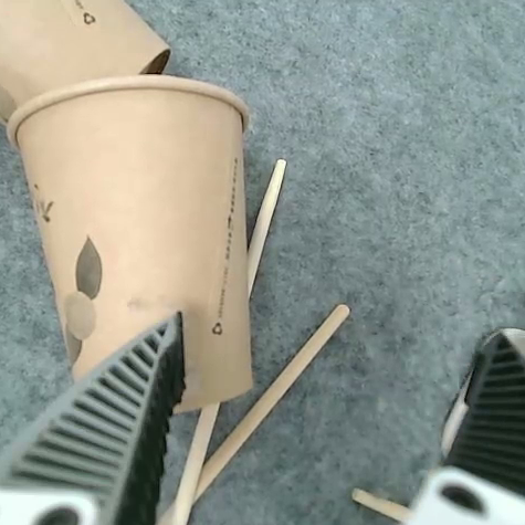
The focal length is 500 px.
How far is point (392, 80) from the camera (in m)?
0.25
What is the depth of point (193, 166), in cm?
13.6
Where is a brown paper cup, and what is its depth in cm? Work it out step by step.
Location: (133, 159)
Opposite edges: (43, 245), (246, 241)
Size in the image = √((246 − 43)² + (245 − 241)²) = 203 px
Physical size ≈ 5.8 cm
Distance from the camera = focal length × physical size / size in the image = 500 × 5.8 / 203 = 14.3 cm
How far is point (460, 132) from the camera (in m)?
0.25
